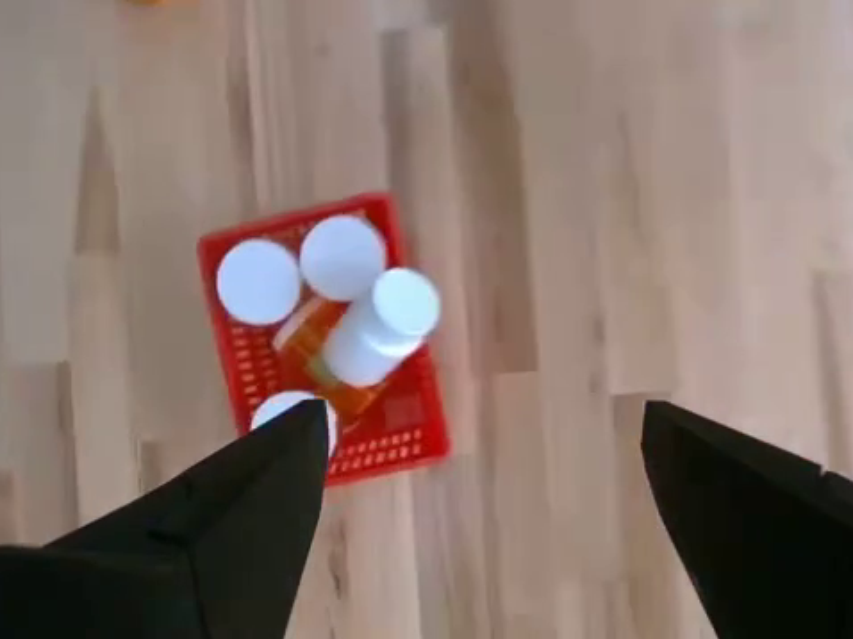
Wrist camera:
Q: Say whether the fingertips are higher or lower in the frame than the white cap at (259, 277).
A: lower
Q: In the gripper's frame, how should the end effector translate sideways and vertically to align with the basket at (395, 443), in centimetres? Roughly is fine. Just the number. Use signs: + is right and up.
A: [-3, -12]
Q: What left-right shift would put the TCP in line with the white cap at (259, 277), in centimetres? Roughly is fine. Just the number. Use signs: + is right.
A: -11
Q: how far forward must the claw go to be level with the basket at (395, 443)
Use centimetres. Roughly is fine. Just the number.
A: 19
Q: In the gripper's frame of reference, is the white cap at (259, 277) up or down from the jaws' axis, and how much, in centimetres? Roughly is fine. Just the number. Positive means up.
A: -3
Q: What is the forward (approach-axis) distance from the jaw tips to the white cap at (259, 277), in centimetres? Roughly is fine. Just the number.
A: 20
